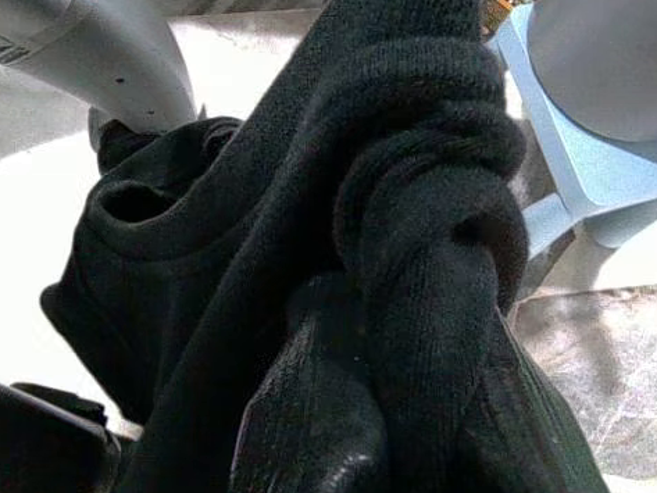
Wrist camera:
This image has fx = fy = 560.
closer one? the point at column 652, row 360 / the point at column 325, row 285

the point at column 325, row 285

Depth reading at the point at column 592, row 386?

approx. 0.89 metres

Camera-to-point at column 270, row 42 range?

approx. 0.95 metres

What depth would a depth sensor at the camera report for the point at column 18, row 149?

approx. 0.82 metres

